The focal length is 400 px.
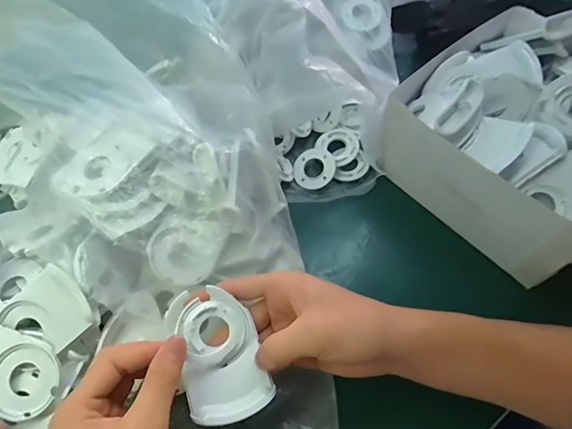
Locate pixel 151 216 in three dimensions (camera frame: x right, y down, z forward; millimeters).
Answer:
(-106, 1, 308)

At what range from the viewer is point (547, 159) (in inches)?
13.73

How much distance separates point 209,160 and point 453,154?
201mm

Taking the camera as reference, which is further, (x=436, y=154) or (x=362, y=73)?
(x=362, y=73)

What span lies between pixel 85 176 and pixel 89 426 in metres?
0.191

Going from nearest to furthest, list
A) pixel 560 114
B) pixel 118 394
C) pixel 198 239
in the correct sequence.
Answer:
1. pixel 118 394
2. pixel 198 239
3. pixel 560 114

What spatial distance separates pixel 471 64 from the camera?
16.32 inches

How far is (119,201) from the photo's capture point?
0.304 m

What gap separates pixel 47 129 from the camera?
1.062 feet

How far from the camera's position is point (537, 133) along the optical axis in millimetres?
365

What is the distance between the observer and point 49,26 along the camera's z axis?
385 millimetres

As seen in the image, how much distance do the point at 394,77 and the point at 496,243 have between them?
0.665ft

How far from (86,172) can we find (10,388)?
0.172 m

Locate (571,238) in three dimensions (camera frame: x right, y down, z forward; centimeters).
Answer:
(20.9, 1.8, 31.8)

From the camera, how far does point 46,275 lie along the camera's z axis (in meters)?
0.287

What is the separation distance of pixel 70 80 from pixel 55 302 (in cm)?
18.7

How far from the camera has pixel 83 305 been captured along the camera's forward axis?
28.1 centimetres

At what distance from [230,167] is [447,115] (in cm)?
19.2

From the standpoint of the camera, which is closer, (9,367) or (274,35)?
(9,367)

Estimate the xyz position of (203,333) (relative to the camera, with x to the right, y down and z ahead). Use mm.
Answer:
(-68, 97, 320)

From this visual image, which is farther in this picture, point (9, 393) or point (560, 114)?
point (560, 114)

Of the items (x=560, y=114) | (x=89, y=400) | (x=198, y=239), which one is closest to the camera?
(x=89, y=400)

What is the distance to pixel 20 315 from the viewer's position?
292 mm
